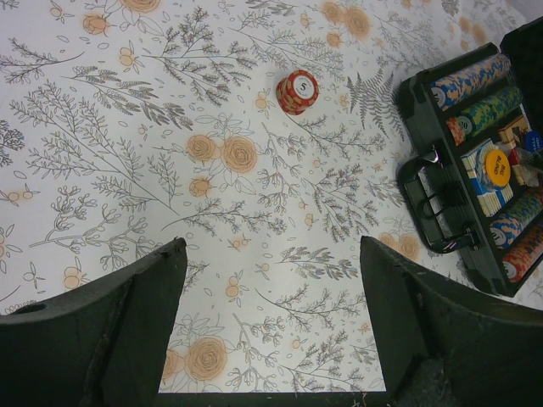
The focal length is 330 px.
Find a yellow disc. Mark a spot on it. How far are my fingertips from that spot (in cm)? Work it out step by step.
Where the fingertips would meet: at (272, 248), depth ≈ 14.9 cm
Yellow disc: at (496, 163), depth ≈ 43.1 cm
Forward = object depth - fingertip depth = 43.1 - 14.9 = 28.2 cm
Right of the fingertips ≈ 29.0 cm
Down from the fingertips ≈ -7.4 cm
Distance = √(forward² + right² + down²) = √(28.2² + 29.0² + (-7.4)²) = 41.1 cm
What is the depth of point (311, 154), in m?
0.390
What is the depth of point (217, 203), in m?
0.331
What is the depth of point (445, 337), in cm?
7.5
